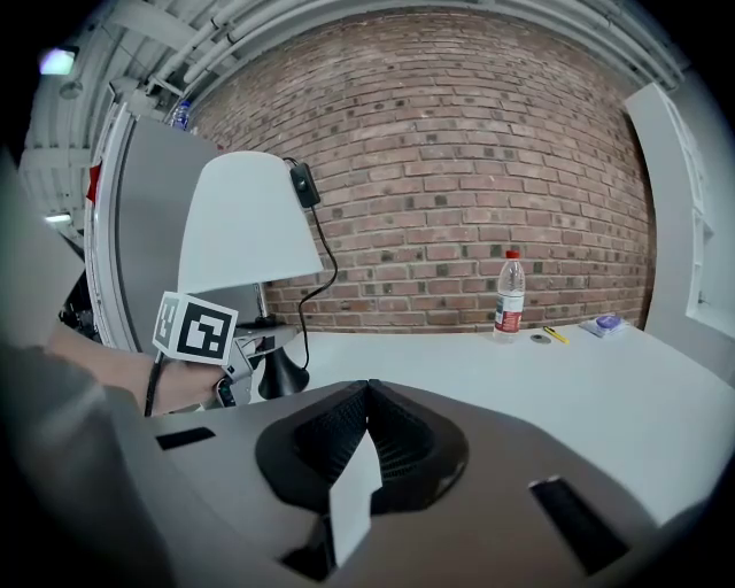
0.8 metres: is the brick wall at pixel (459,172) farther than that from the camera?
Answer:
No
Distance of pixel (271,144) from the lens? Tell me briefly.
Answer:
Along the camera's viewing axis, pixel (271,144) is 0.572 metres out.
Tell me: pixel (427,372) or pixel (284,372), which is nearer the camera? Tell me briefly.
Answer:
Measured from the camera, the closer of pixel (427,372) and pixel (284,372) is pixel (284,372).
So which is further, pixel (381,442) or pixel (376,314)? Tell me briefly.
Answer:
Of pixel (381,442) and pixel (376,314), the one farther from the camera is pixel (376,314).
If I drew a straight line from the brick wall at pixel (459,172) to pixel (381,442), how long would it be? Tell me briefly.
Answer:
The brick wall at pixel (459,172) and pixel (381,442) are 0.687 metres apart.
